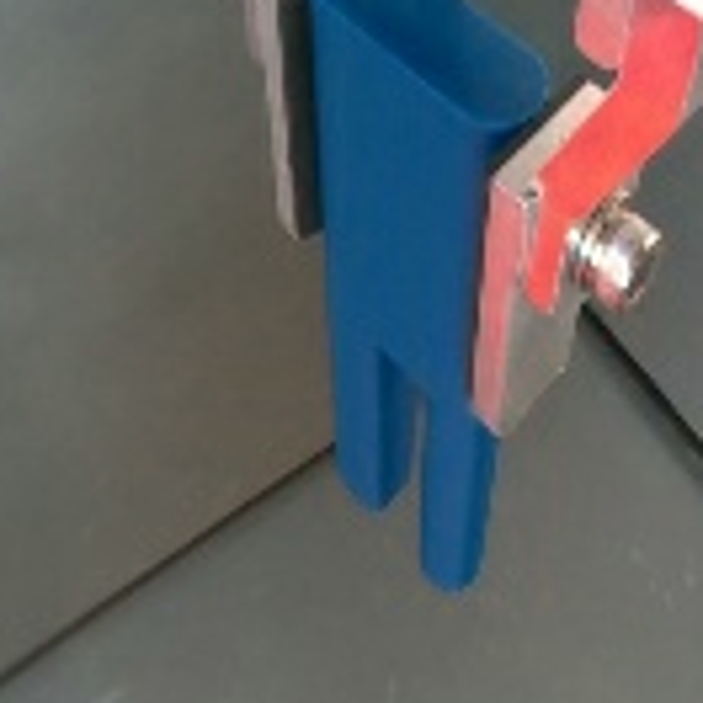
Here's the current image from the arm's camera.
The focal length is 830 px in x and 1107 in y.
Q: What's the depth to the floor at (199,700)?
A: The camera is 0.335 m from the floor at (199,700).
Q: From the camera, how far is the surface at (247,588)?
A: That's 0.361 m.
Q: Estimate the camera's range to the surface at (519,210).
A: Roughly 0.110 m.
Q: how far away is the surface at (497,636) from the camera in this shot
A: Maybe 0.349 m.
